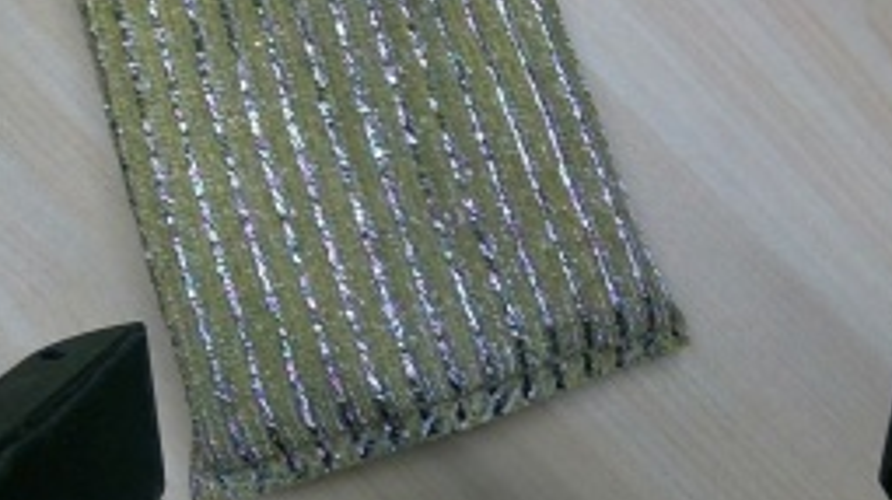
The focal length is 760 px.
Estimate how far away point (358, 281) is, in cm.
14.4
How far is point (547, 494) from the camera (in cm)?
14.8
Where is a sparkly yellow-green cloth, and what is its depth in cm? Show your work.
Pixel: (407, 274)
Edge pixels: (131, 193), (574, 75)
Apparent span = √((574 − 131)² + (193 − 75)²) = 458 px
Actual span ≈ 9.0 cm
Depth = focal length × actual span / apparent span = 760 × 9.0 / 458 = 14.9 cm
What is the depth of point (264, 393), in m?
0.140
